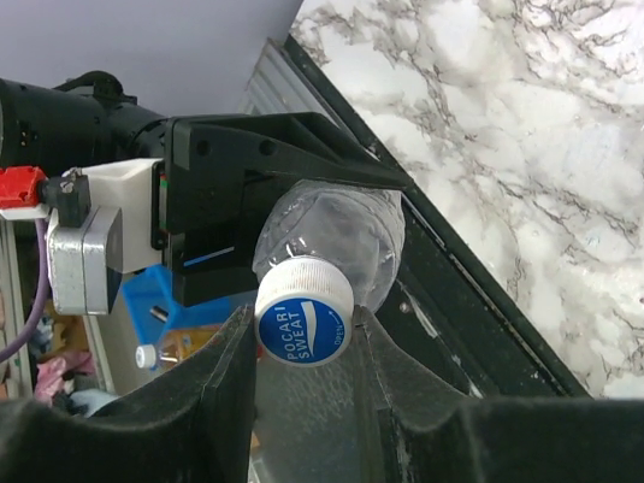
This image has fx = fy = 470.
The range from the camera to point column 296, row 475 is 67.6 centimeters.
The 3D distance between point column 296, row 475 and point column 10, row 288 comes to 210.2 centimeters.
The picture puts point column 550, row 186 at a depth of 40.8 centimeters.
